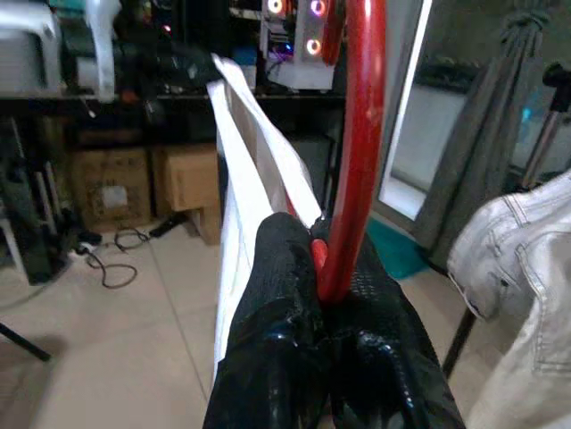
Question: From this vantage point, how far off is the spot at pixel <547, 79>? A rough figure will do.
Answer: approx. 57 cm

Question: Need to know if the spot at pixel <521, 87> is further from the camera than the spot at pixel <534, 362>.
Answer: yes

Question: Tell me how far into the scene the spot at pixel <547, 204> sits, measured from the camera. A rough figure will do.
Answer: approx. 40 cm

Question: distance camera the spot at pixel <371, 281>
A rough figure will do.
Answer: approx. 7 cm

